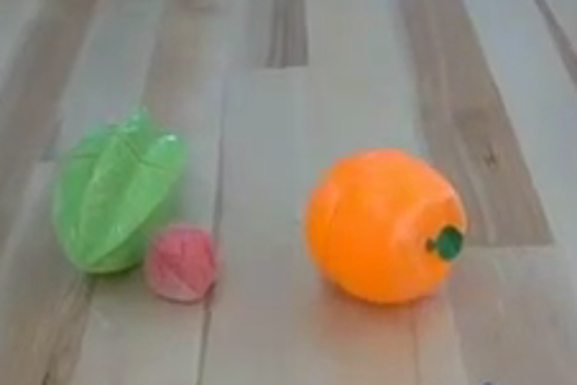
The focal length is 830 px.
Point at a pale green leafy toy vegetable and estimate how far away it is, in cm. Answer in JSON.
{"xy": [126, 161], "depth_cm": 33.3}
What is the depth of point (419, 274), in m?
0.29
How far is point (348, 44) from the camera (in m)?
0.47
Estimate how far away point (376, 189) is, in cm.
28.7
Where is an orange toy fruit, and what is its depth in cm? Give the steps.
Position in the image: (386, 225)
Edges: (320, 183), (447, 268)
Apparent span = sqrt((447 - 320)^2 + (268 - 183)^2) = 153 px
Actual span: about 5.4 cm
Depth = focal length * actual span / apparent span = 830 * 5.4 / 153 = 29.3 cm
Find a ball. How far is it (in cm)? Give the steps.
Position in the image: (182, 266)
Edges: (179, 225), (179, 302)
Apparent span = 302 - 225 = 77 px
Actual span: about 2.9 cm
Depth = focal length * actual span / apparent span = 830 * 2.9 / 77 = 31.3 cm
